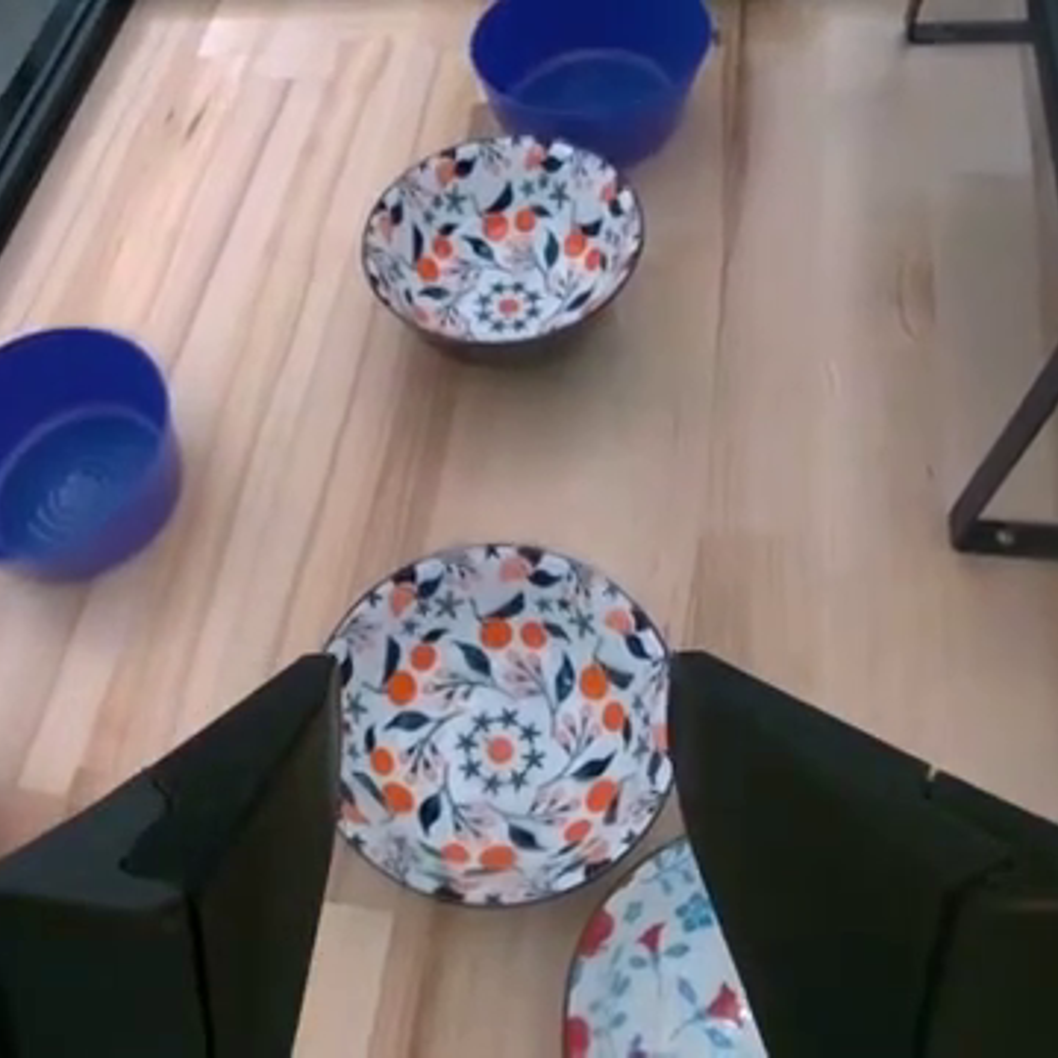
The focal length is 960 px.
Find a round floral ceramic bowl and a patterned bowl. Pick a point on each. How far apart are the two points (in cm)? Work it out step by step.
Round floral ceramic bowl: at (506, 768), depth ≈ 34.2 cm
Patterned bowl: at (506, 230), depth ≈ 45.0 cm
Offset in the image plane ≈ 22.9 cm
Depth offset = 45.0 - 34.2 = 10.8 cm
Straight-line distance = √(offset in the image plane² + depth offset²) = √(22.9² + 10.8²) = 25.3 cm
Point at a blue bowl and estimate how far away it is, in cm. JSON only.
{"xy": [42, 483], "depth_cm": 44.9}
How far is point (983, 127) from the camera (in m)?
0.463
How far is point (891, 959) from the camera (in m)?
0.065
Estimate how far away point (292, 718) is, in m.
0.087
